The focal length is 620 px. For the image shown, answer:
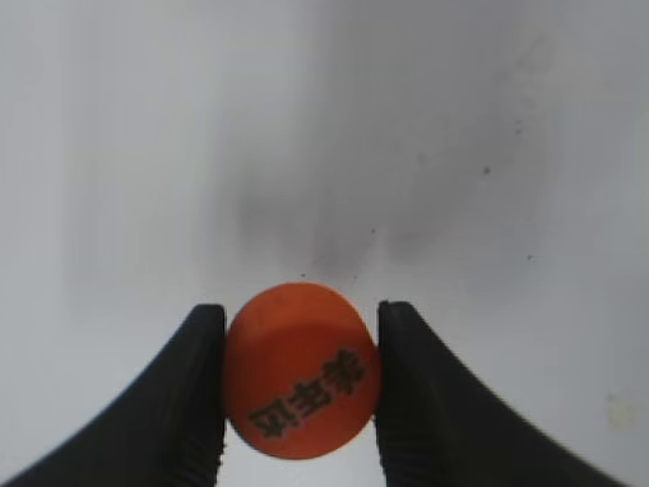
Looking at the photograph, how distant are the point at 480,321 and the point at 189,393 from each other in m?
0.079

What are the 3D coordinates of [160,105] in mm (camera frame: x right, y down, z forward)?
(-37, -31, 139)

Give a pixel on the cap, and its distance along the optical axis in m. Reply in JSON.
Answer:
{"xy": [301, 372], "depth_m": 0.106}

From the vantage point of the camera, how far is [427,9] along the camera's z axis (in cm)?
13.2

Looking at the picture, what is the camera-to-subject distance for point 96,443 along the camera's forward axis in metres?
0.076

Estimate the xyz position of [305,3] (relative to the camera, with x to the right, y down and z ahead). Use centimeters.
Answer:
(-0.4, -5.2, 13.3)

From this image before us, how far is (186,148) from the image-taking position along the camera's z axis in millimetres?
141

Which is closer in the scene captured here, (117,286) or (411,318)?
(411,318)

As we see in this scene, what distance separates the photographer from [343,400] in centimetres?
10.8

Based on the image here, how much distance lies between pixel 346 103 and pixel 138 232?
0.057 m

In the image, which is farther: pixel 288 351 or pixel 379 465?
pixel 379 465

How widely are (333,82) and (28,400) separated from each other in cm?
10.7

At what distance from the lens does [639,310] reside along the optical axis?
0.463 feet

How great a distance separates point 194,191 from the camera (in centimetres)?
14.3

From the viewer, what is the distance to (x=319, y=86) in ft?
0.447

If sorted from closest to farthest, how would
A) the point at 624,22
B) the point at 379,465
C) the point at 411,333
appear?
the point at 411,333, the point at 624,22, the point at 379,465

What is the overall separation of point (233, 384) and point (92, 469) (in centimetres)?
3.9

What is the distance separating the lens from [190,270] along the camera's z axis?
146 mm
